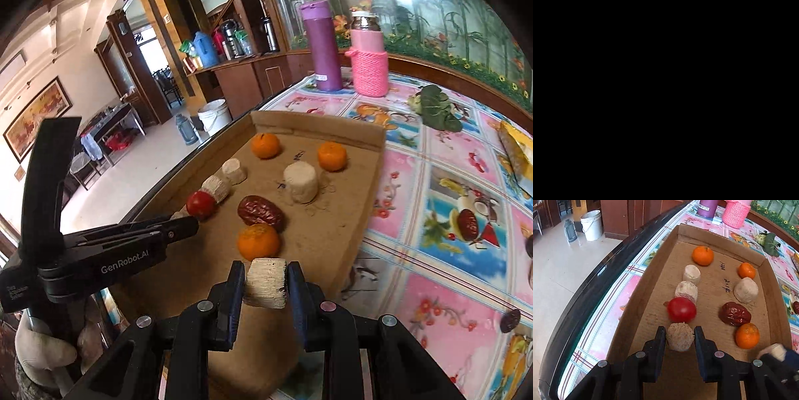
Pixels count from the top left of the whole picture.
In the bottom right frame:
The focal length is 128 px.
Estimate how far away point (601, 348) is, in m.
0.115
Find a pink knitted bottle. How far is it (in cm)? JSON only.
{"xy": [738, 208], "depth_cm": 30.5}
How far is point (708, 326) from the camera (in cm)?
15.1
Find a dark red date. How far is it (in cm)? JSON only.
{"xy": [735, 316], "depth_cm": 14.3}
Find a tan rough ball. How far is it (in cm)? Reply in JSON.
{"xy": [680, 339], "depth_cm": 11.2}
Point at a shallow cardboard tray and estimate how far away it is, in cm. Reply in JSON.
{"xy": [647, 289], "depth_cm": 15.1}
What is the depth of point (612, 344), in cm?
9.0
